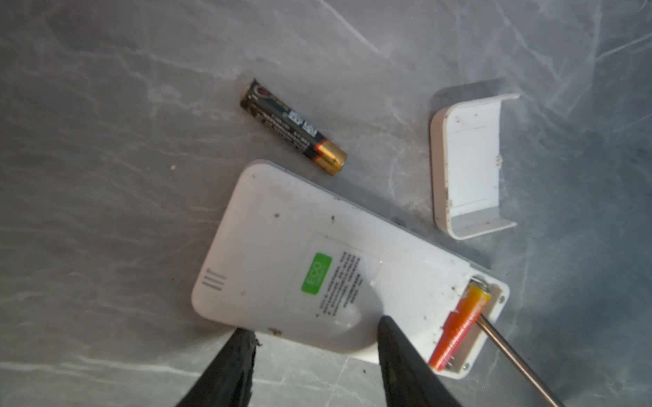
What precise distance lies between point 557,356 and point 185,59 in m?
0.253

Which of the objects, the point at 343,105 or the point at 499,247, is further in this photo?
the point at 499,247

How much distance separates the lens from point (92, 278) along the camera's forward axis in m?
0.086

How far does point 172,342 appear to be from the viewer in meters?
0.098

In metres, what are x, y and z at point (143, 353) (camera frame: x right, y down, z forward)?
(-0.076, 0.058, 0.096)

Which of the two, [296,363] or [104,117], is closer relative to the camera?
[104,117]

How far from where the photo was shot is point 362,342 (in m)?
0.096

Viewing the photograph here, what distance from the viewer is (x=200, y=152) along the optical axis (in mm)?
86

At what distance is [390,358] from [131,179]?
0.110m

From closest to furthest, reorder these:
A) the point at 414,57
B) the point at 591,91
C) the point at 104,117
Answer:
the point at 104,117 → the point at 414,57 → the point at 591,91

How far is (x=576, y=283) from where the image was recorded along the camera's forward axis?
0.148 meters

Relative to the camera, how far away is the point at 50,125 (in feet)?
0.243

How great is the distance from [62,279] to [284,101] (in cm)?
10.4

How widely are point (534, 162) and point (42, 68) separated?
0.206 metres

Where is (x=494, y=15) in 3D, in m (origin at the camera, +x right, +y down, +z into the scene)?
(0.073, -0.076, 0.103)

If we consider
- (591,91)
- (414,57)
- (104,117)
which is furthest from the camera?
(591,91)

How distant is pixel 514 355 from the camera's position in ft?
0.404

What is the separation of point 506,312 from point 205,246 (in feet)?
0.538

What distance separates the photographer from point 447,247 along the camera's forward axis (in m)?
0.121

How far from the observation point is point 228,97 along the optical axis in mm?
85

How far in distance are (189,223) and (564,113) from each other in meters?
0.183

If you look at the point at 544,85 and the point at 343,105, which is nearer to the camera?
the point at 343,105

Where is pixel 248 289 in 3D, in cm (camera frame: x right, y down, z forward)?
(-2.7, 2.7, 8.0)
